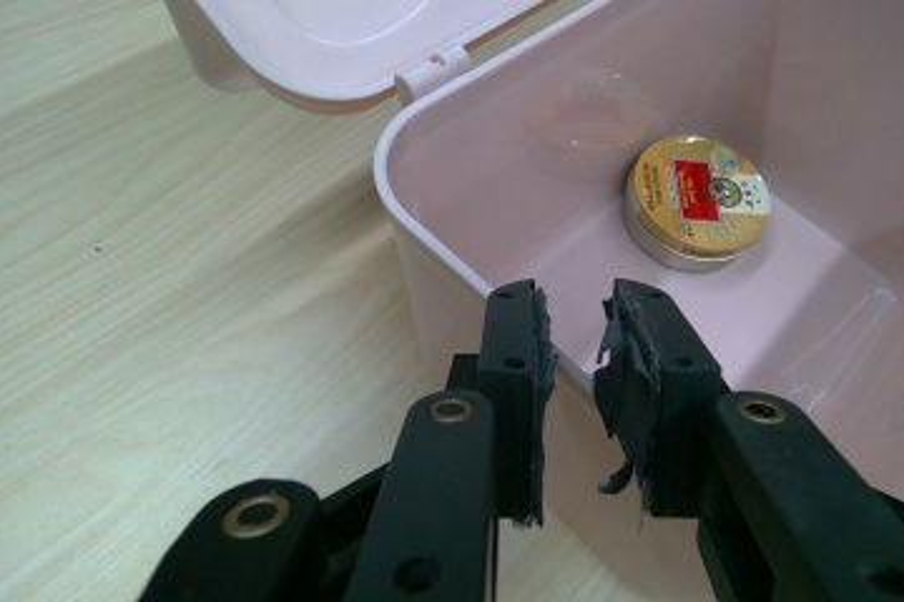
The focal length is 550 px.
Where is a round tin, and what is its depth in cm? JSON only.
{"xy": [696, 196], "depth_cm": 26.4}
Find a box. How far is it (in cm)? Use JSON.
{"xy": [880, 317], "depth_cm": 27.1}
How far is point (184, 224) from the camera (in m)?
0.260
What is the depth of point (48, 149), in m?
0.273
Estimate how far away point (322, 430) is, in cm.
22.1
